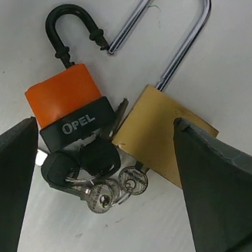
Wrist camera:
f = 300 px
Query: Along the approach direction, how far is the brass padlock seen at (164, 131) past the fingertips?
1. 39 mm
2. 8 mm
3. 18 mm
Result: 3
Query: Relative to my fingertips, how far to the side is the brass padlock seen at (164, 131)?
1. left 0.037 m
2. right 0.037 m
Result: 2
